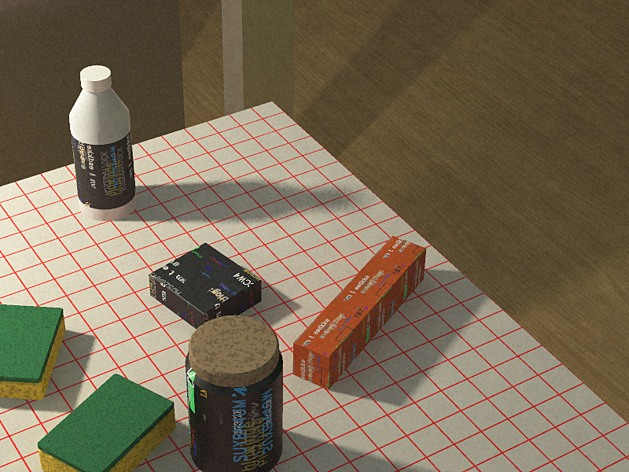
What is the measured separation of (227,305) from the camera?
125.9 centimetres

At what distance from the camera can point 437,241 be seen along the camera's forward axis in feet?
9.509

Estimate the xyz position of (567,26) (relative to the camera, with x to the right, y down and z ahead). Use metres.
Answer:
(0.697, -0.578, 3.672)

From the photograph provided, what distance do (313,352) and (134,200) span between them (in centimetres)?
32.4

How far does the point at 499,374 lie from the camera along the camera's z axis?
4.009ft

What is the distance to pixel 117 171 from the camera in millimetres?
1362

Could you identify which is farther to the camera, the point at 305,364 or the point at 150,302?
the point at 150,302

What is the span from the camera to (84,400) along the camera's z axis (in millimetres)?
1140

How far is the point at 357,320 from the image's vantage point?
3.988 ft

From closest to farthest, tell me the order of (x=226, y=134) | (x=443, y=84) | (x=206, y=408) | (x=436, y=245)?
(x=206, y=408)
(x=226, y=134)
(x=436, y=245)
(x=443, y=84)

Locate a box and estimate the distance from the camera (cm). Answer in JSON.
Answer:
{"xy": [358, 312], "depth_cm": 122.4}

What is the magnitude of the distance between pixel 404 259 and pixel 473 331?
9.6 cm

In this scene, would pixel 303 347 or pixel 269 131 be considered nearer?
pixel 303 347

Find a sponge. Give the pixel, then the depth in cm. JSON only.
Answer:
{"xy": [108, 429], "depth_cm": 111.4}

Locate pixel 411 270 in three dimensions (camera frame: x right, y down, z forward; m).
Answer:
(0.094, 0.033, 1.287)

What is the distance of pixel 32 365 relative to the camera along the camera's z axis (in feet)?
3.873

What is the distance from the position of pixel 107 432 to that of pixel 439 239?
1.855m

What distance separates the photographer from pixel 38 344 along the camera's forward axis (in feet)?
3.945

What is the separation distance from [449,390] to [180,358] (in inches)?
9.80
